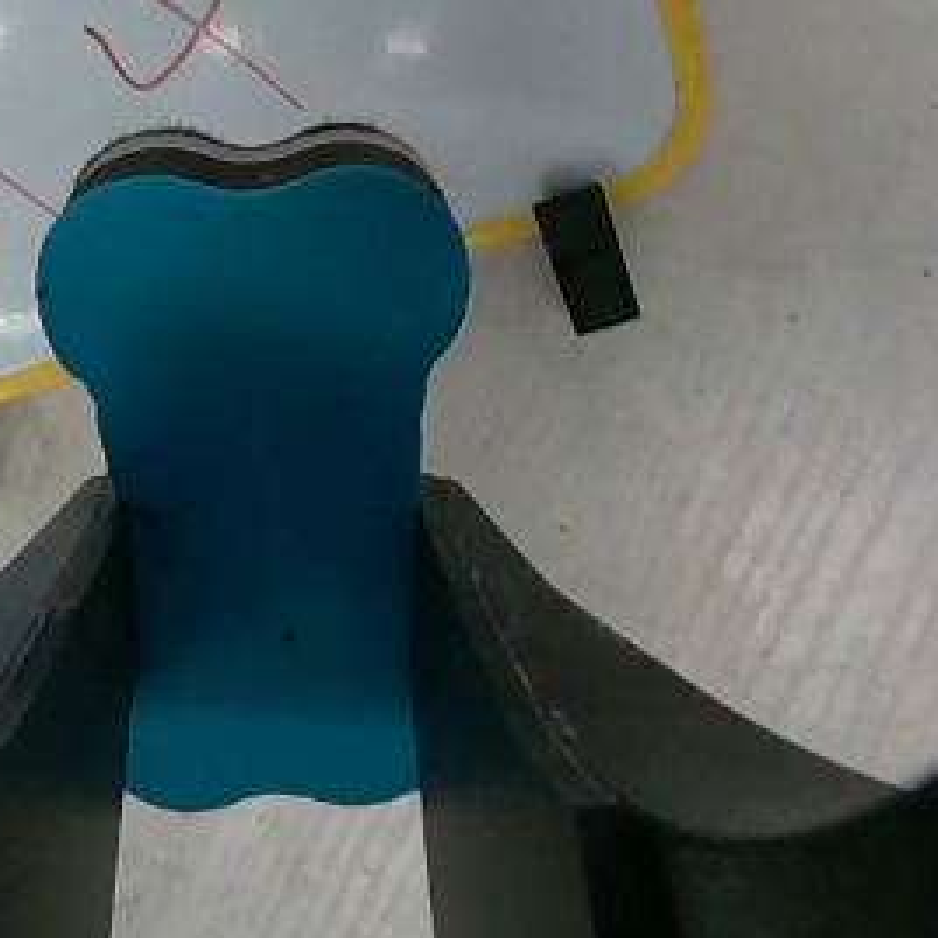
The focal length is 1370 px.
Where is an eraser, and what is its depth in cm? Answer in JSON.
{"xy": [253, 316], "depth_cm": 13.0}
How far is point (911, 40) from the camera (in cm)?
27.5
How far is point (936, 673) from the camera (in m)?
0.276
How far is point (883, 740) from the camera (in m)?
0.279
